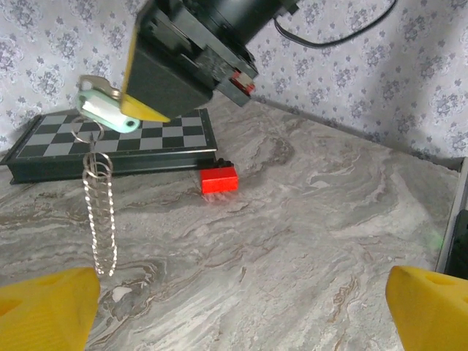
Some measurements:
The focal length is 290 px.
end effector tip to the silver key at column 91, row 82 distance:
17.2 centimeters.
the red block at column 220, row 179 horizontal offset from tool tip:
Left: 3.4 centimeters.
